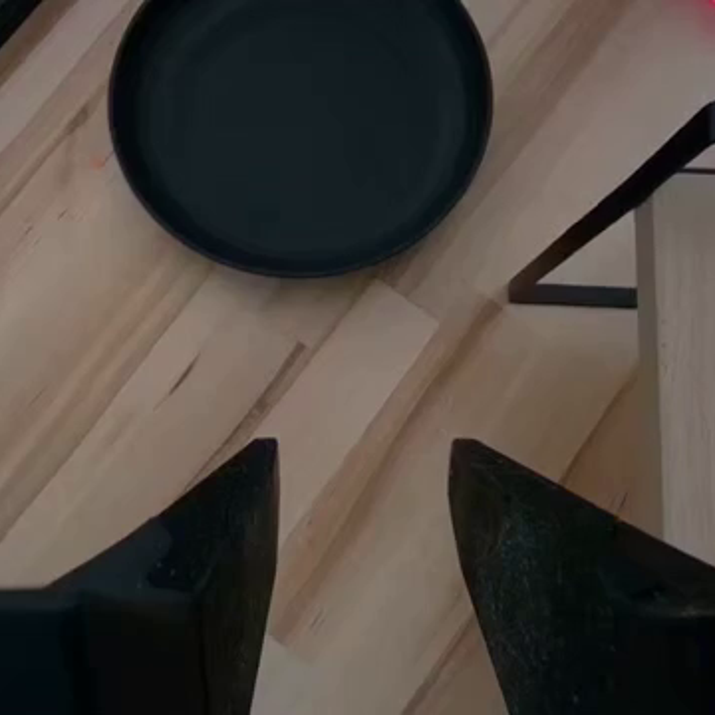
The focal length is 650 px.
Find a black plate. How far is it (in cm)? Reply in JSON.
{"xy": [300, 108], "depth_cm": 34.9}
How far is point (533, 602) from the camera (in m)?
0.076
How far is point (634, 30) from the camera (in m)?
0.362
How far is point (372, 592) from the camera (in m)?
0.316
